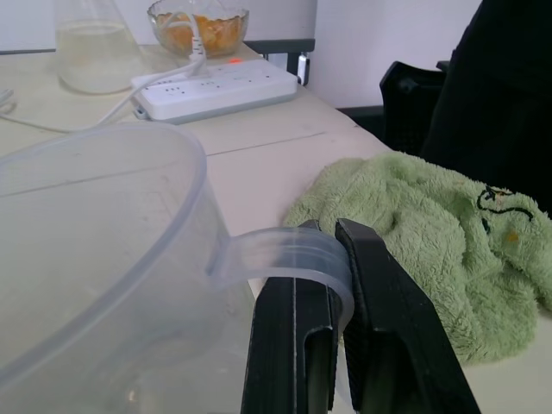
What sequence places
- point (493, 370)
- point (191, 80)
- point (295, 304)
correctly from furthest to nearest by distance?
1. point (191, 80)
2. point (493, 370)
3. point (295, 304)

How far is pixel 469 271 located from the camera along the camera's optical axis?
190 mm

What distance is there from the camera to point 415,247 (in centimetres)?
17.4

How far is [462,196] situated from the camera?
20.3cm

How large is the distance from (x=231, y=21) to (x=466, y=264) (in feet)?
1.644

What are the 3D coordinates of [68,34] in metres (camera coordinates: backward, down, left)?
(-0.390, -0.199, 0.238)

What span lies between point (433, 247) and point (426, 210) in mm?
29

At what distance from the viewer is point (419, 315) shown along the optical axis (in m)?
0.062

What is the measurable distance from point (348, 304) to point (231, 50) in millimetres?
568

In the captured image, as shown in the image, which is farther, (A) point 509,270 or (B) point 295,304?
(A) point 509,270

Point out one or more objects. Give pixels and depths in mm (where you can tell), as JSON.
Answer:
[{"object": "green cloth", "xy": [415, 215], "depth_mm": 192}, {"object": "clear vessel", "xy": [95, 224]}]

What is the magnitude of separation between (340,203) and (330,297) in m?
0.142

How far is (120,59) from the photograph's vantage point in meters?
0.433

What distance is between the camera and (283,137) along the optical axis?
35.7 cm

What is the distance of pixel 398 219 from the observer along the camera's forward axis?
195 mm

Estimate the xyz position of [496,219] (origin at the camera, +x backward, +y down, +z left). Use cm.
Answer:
(-20.0, 0.8, -13.3)

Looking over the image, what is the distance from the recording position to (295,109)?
16.43 inches

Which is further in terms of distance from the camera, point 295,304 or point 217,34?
point 217,34
